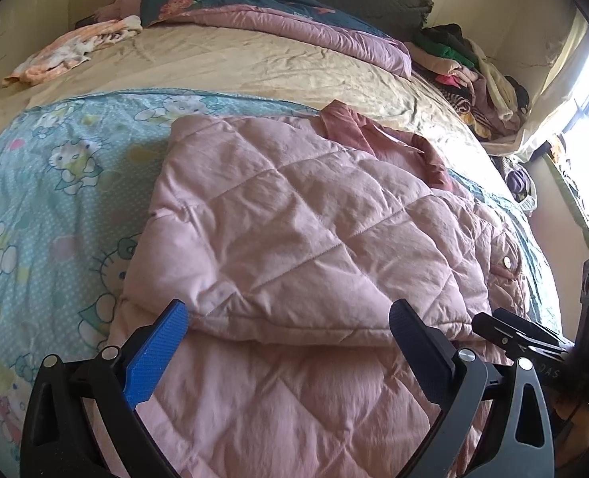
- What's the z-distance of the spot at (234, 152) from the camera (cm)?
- 17.6cm.
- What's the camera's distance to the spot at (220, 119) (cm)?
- 19.7cm.
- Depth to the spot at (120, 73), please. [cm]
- 32.3cm.
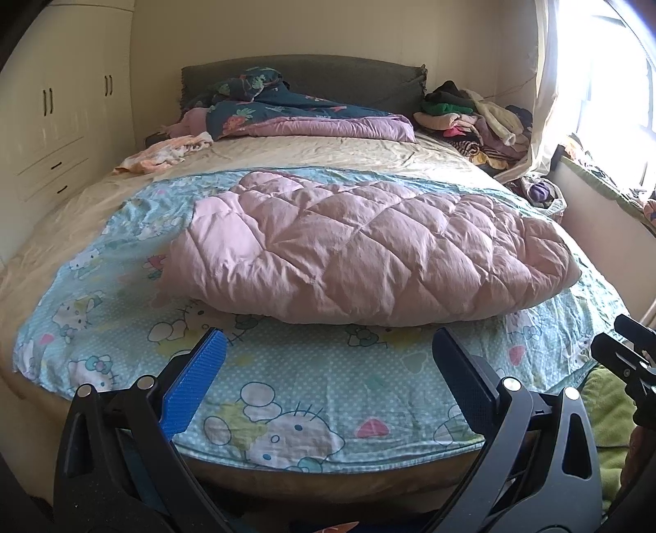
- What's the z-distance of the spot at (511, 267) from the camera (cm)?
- 24.6cm.
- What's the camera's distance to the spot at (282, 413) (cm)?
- 20.7cm.
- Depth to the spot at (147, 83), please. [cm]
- 157.9cm.
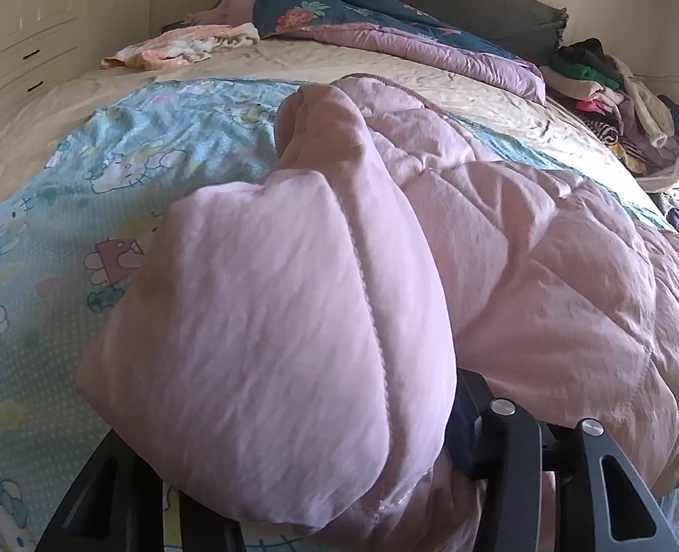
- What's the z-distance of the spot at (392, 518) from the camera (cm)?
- 6.2cm.
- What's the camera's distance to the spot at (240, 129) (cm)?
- 35.4cm.
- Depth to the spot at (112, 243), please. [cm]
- 20.5cm.
